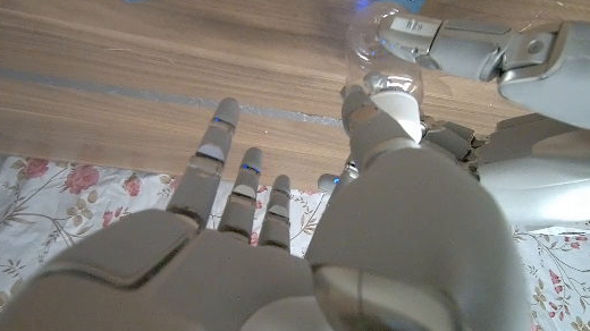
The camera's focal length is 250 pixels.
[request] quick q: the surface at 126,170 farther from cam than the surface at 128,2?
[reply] Yes
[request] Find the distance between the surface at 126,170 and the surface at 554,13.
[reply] ~27.2 inches
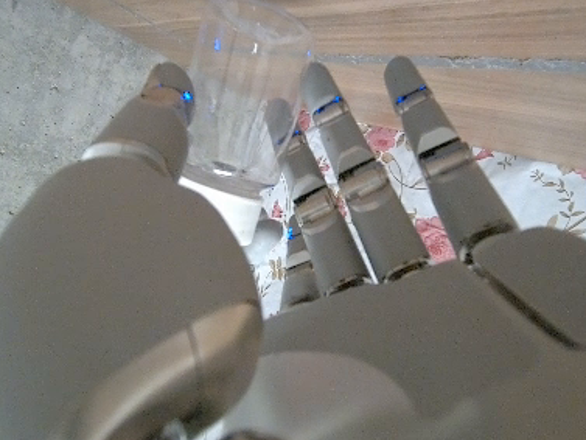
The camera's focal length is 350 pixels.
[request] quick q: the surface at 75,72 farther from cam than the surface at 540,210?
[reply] Yes
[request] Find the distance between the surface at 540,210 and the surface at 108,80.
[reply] ~29.9 inches
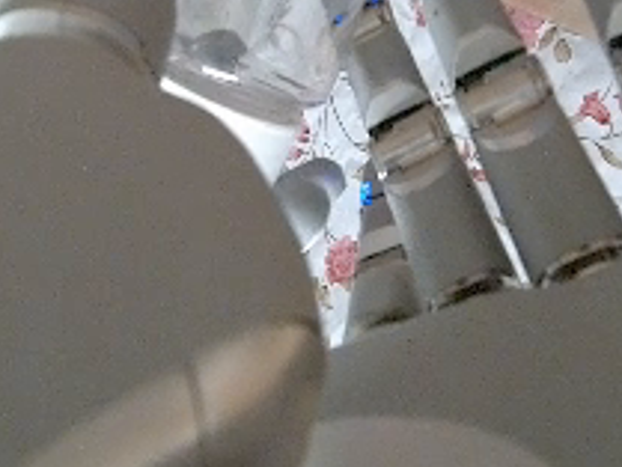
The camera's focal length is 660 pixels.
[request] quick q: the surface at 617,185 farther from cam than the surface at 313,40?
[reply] Yes
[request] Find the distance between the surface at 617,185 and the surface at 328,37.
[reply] ~17.2 inches
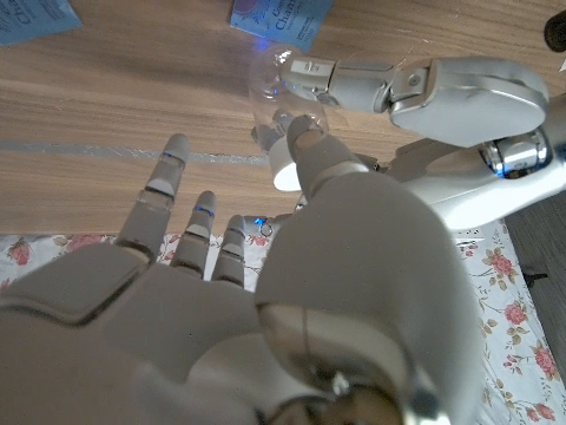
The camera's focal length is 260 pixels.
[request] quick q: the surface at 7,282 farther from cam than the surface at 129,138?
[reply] Yes
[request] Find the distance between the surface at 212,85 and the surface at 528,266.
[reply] ~82.9 inches
